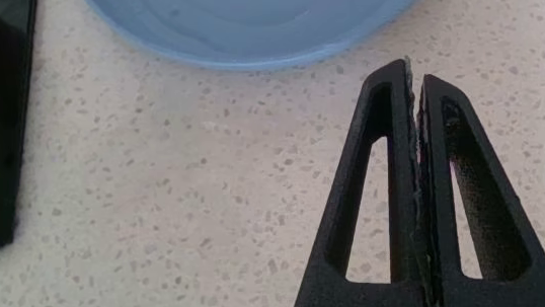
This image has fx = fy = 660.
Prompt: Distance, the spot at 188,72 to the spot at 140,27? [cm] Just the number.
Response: 3.1

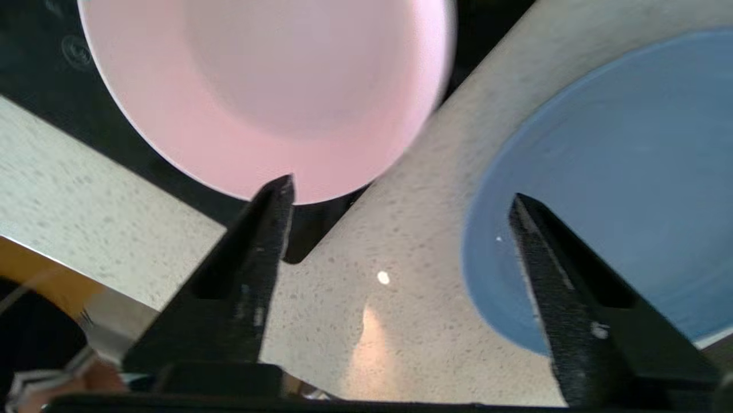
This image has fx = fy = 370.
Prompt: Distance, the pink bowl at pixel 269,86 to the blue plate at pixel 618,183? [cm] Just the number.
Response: 19.7

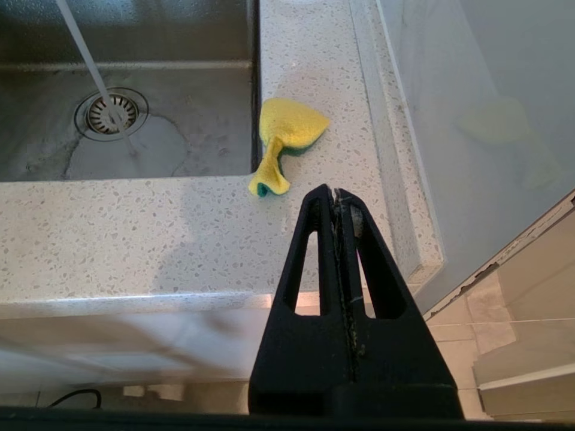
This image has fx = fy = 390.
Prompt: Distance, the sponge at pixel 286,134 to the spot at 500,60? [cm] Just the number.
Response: 15.1

